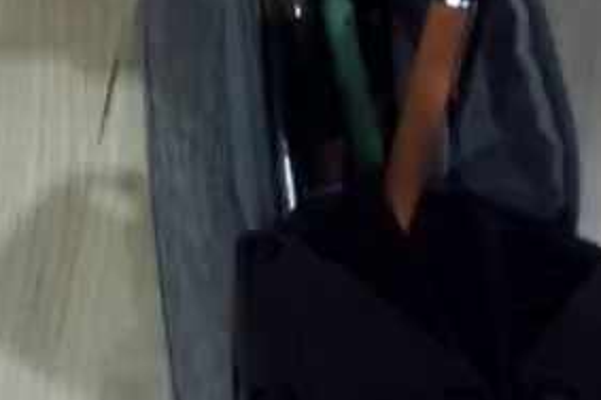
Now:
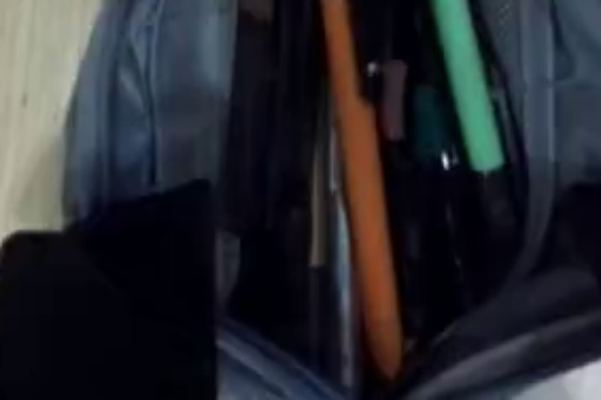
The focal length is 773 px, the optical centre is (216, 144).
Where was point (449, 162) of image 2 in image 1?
moved
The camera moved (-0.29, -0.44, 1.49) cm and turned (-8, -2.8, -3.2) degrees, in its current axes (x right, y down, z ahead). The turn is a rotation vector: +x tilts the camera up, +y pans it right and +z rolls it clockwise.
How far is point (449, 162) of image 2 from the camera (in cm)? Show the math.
In image 1: it moved, so can't triangulate
Estimated depth ≈ 21.6 cm
